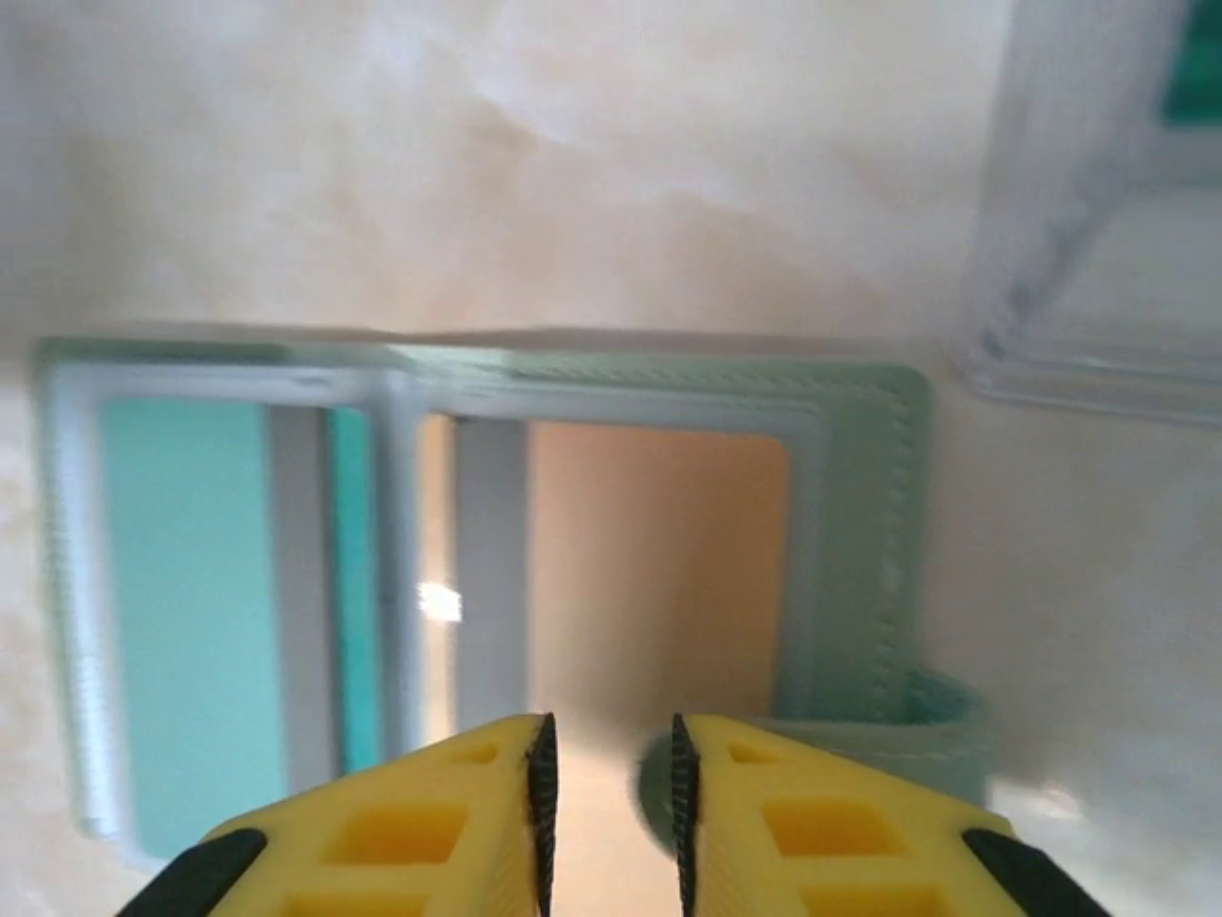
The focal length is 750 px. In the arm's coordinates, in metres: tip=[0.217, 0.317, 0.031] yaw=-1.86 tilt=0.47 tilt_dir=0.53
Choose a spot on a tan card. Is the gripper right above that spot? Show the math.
Tan card: at (659, 574)
Going straight down, the gripper lands at: (662, 685)
Error right in the image ≈ 0.000 m
Error up in the image ≈ 0.017 m
Image right, in the arm's axes = (cos(yaw), sin(yaw)) = (cos(-1.86), sin(-1.86)) = (-0.285, -0.958)
Image up, in the arm's axes = (-sin(yaw), cos(yaw)) = (0.958, -0.285)
Move = error right * image right + error up * image up = 0.000 * (-0.285, -0.958) + 0.017 * (0.958, -0.285) = (0.016, -0.005) m
Goal = tip + move = (0.217, 0.317) + (0.016, -0.005) = (0.233, 0.312) m
Distance to move = sqrt(0.016^2 + (-0.005)^2) = 0.017 m
Lined up (within 0.02 m)? 0.017 < 0.02, so yes
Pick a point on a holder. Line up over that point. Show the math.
Holder: at (850, 554)
Going straight down, the gripper lands at: (662, 685)
Error right in the image ≈ 0.027 m
Error up in the image ≈ 0.022 m
Image right, in the arm's axes = (cos(yaw), sin(yaw)) = (cos(-1.86), sin(-1.86)) = (-0.285, -0.958)
Image up, in the arm's axes = (-sin(yaw), cos(yaw)) = (0.958, -0.285)
Move = error right * image right + error up * image up = 0.027 * (-0.285, -0.958) + 0.022 * (0.958, -0.285) = (0.013, -0.032) m
Goal = tip + move = (0.217, 0.317) + (0.013, -0.032) = (0.230, 0.285) m
Distance to move = sqrt(0.013^2 + (-0.032)^2) = 0.035 m
Lined up to begin with (within 0.02 m)? 0.035 >= 0.02, so no
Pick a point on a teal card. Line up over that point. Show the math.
Teal card: at (182, 593)
Going straight down, the gripper lands at: (662, 685)
Error right in the image ≈ -0.093 m
Error up in the image ≈ 0.006 m
Image right, in the arm's axes = (cos(yaw), sin(yaw)) = (cos(-1.86), sin(-1.86)) = (-0.285, -0.958)
Image up, in the arm's axes = (-sin(yaw), cos(yaw)) = (0.958, -0.285)
Move = error right * image right + error up * image up = -0.093 * (-0.285, -0.958) + 0.006 * (0.958, -0.285) = (0.032, 0.087) m
Goal = tip + move = (0.217, 0.317) + (0.032, 0.087) = (0.249, 0.404) m
Distance to move = sqrt(0.032^2 + 0.087^2) = 0.093 m
Lined up to begin with (within 0.02 m)? 0.093 >= 0.02, so no
